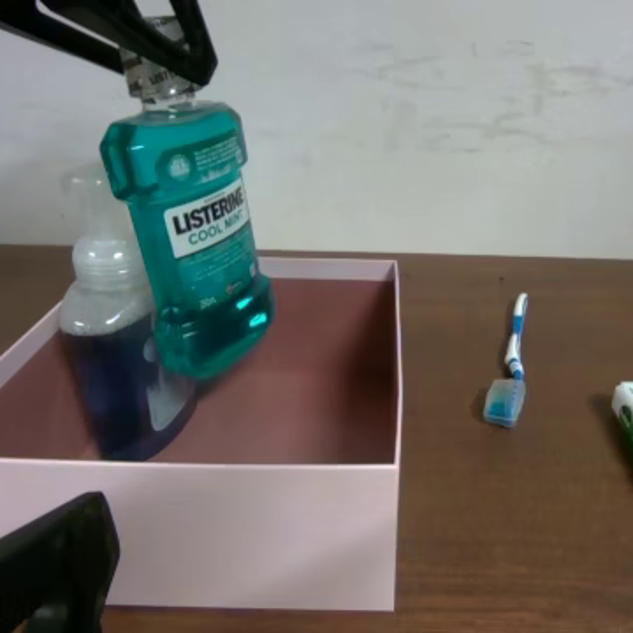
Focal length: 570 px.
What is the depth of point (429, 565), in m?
0.281
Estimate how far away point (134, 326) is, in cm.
30.1
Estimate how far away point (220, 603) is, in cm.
25.3
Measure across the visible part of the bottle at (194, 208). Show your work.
Physical span: about 5.4 cm
Endpoints: (133, 219), (245, 199)
Apparent span = sqrt((245 - 133)^2 + (219 - 199)^2) = 114 px
